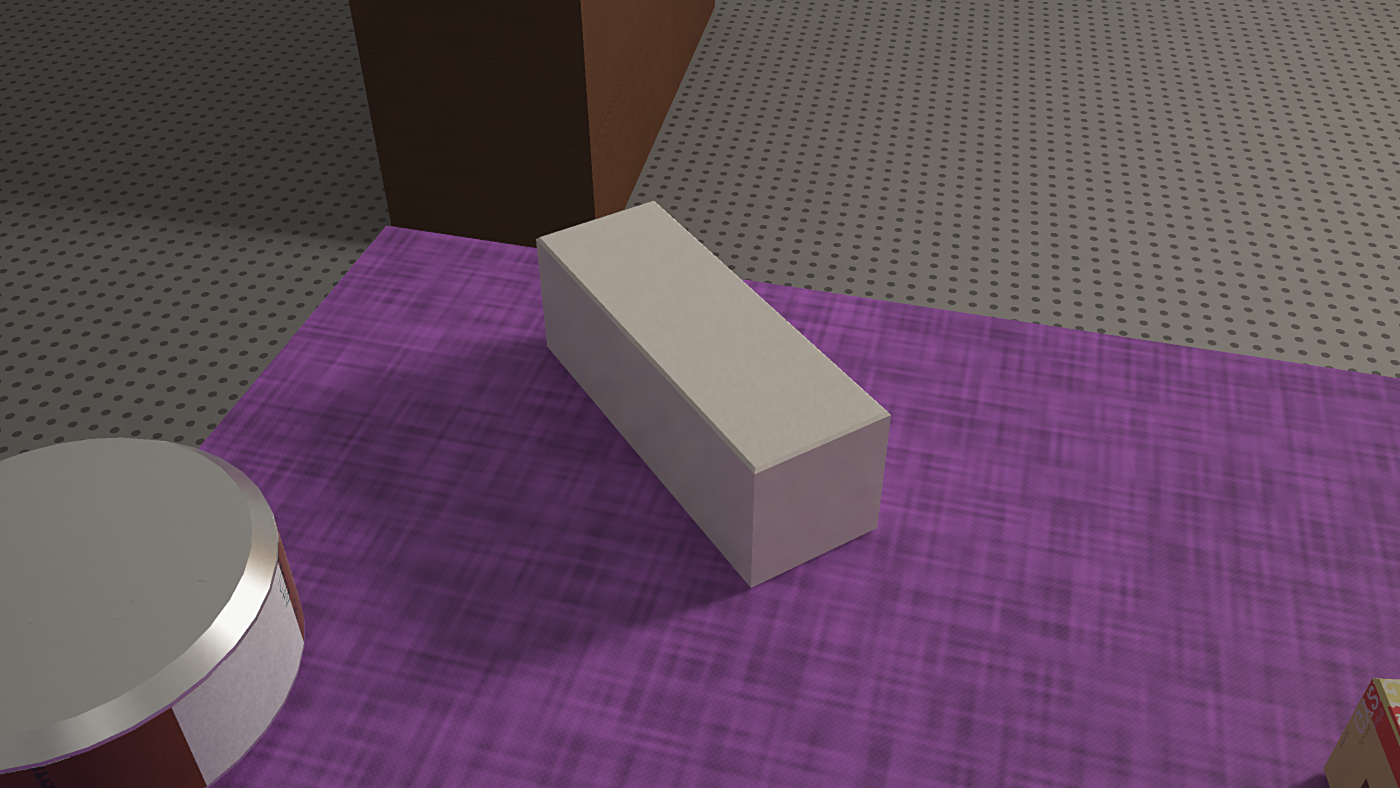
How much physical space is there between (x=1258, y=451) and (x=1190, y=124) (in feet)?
5.427

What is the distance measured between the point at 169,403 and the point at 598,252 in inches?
46.06

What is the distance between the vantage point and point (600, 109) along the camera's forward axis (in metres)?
1.465

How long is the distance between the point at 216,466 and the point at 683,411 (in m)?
0.101

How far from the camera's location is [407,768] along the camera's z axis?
0.252 m

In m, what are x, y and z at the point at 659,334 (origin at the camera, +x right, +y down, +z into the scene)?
(-0.010, -0.014, 0.299)

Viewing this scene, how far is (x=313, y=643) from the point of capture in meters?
0.276

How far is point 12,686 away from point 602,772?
10.9cm

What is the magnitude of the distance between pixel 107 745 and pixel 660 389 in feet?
0.439

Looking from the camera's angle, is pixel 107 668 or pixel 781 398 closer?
pixel 107 668

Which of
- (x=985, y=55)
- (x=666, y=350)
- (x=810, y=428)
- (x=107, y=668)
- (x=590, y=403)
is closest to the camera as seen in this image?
(x=107, y=668)

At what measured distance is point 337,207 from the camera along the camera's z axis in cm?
166.3

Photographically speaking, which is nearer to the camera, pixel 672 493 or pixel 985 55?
pixel 672 493

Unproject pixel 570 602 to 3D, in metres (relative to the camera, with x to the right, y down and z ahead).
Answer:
(-0.029, 0.047, 0.285)

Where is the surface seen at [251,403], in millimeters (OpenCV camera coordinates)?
(-120, 3, 338)

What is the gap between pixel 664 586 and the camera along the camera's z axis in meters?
0.288

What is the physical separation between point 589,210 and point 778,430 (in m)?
1.252

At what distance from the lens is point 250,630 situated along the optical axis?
0.792 feet

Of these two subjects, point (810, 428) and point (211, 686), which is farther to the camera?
point (810, 428)

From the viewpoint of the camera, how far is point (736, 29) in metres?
2.077

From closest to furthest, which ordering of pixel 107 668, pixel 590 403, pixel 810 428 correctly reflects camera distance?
pixel 107 668 < pixel 810 428 < pixel 590 403

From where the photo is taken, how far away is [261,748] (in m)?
0.256

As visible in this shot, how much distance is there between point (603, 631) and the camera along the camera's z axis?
0.278m
